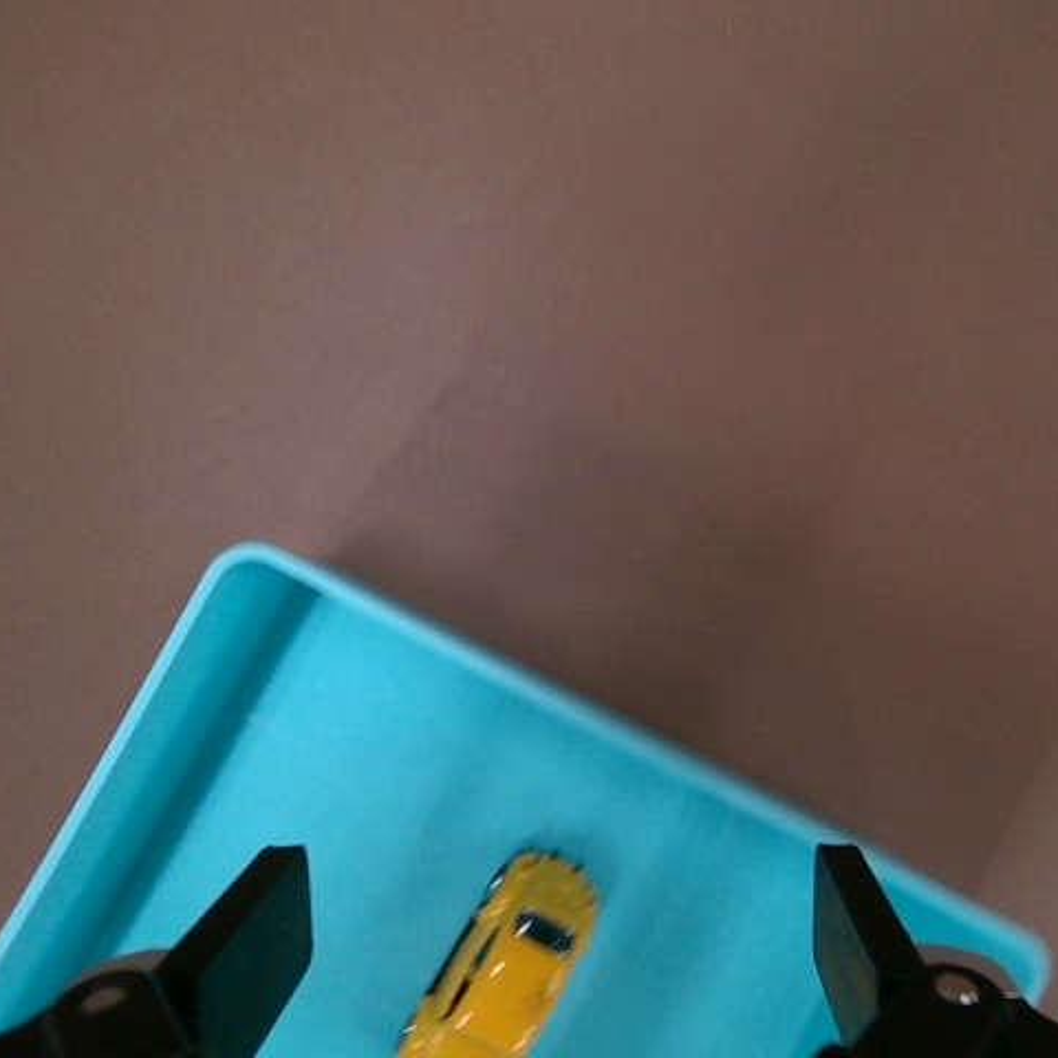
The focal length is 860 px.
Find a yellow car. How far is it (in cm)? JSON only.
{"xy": [486, 1008], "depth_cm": 32.1}
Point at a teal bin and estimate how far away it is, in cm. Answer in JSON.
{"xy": [305, 715], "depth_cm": 34.8}
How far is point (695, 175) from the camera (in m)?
0.37
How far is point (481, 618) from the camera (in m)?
0.36
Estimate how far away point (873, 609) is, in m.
0.39
